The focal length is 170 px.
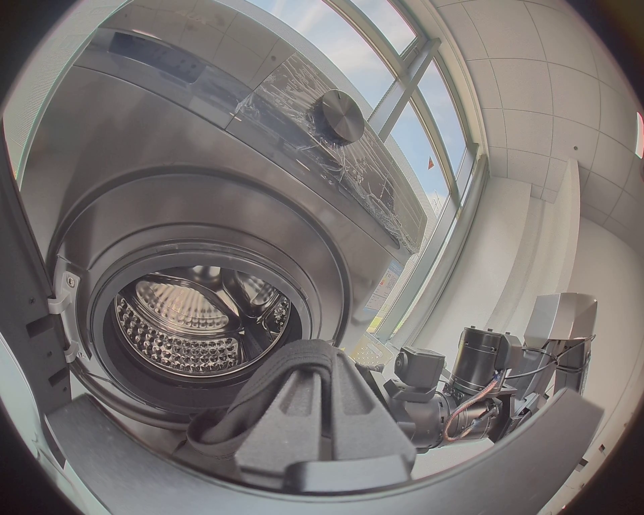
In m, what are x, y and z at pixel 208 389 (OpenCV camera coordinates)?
(-0.227, 0.267, 0.258)

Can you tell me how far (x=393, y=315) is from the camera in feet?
6.015

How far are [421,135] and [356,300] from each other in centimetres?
164.3

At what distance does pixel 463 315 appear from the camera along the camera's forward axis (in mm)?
1680

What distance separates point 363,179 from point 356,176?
0.042 ft

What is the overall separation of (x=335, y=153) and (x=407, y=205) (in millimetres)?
171

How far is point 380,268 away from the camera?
0.295 meters

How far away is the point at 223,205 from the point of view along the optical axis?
14.5 centimetres

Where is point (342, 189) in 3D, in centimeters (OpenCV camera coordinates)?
(2.4, -7.8, 19.1)

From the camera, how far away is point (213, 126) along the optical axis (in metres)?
0.105

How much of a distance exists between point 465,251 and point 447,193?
79.5 cm

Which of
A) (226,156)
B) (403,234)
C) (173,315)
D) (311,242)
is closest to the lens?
(226,156)

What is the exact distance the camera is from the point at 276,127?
12.9 centimetres

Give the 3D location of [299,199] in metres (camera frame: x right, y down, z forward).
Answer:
(-0.023, -0.059, 0.171)

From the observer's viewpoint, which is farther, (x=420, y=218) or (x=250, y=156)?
(x=420, y=218)

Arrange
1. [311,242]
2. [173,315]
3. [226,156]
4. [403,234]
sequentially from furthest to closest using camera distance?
[173,315]
[403,234]
[311,242]
[226,156]

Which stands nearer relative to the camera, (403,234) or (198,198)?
(198,198)

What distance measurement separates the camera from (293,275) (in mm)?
215

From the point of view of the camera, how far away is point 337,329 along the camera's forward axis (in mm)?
309

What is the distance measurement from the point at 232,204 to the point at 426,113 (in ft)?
5.742

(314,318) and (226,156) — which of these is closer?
(226,156)

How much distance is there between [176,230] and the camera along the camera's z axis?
0.129m

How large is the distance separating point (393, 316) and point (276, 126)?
2060mm
